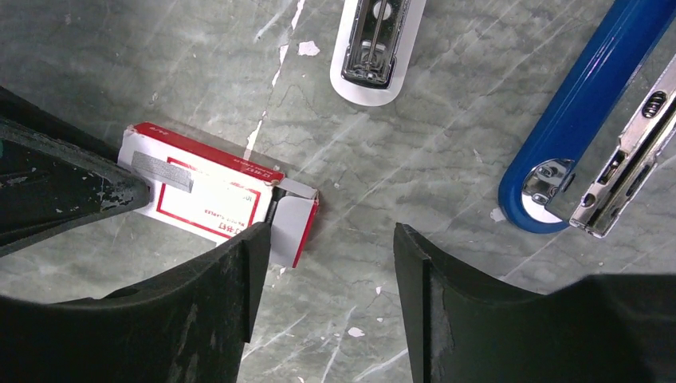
jaw tip to the grey strip distance (centimetres): 8.1
fingertip approach offset of the small red-and-white box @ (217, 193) (centimetres): 1.3
tool tip to the stapler @ (379, 27) (centimetres): 8.3
